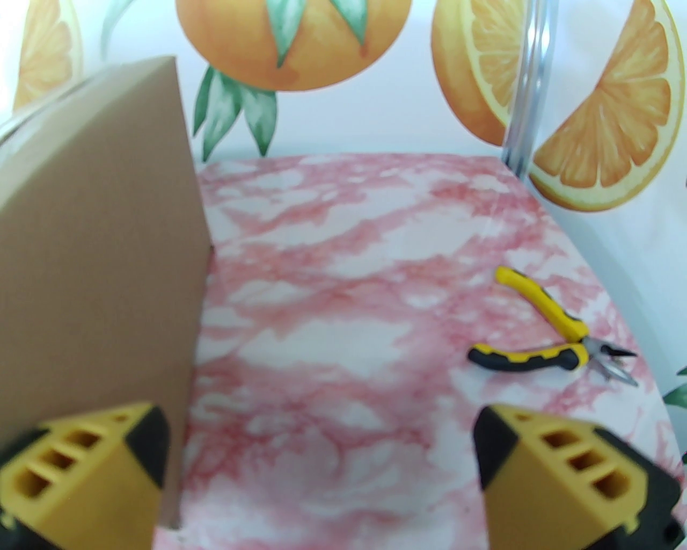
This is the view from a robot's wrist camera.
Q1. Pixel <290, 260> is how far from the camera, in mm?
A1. Around 286 mm.

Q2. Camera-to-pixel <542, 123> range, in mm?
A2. Around 389 mm.

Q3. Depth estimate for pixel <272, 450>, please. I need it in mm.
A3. Around 173 mm.

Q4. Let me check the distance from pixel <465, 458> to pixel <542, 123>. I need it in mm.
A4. Around 432 mm.

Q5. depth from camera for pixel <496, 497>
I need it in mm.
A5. Around 66 mm.

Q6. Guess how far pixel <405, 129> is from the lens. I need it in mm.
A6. Around 433 mm.

